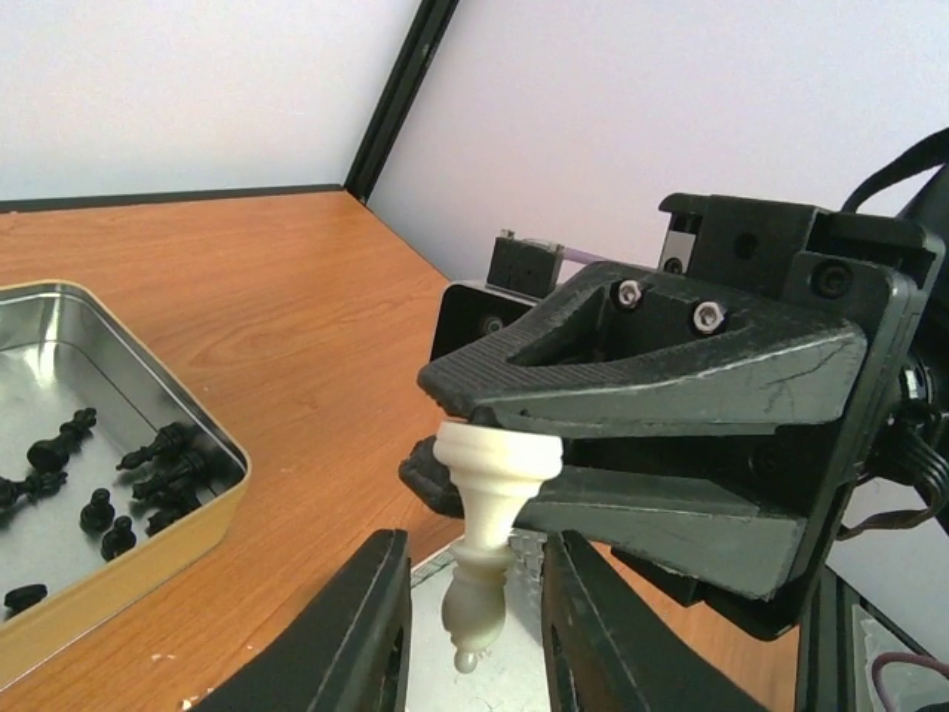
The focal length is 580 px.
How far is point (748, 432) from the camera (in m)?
0.108
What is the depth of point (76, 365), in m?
0.371
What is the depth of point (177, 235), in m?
0.526
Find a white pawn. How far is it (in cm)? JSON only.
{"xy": [498, 467], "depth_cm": 8.5}
